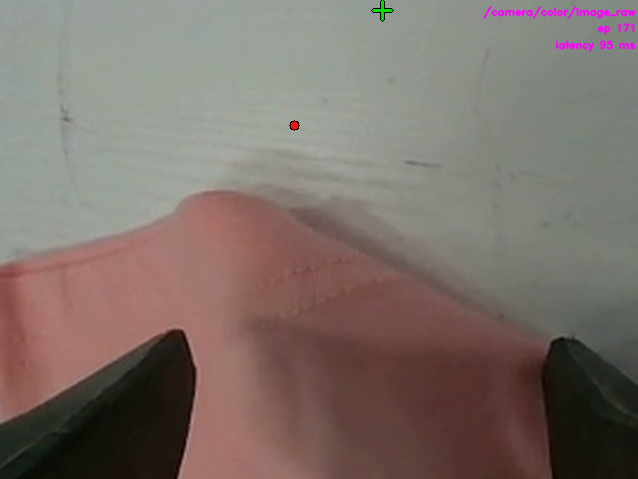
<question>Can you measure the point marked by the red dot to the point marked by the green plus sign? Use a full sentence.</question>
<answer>Measured in 3D, the distance from the point marked by the red dot to the point marked by the green plus sign is 3.0 centimetres.</answer>
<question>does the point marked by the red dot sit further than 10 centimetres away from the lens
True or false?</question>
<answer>True</answer>
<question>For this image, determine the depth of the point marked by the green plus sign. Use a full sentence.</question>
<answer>The point marked by the green plus sign is at a depth of 17.2 centimetres.</answer>
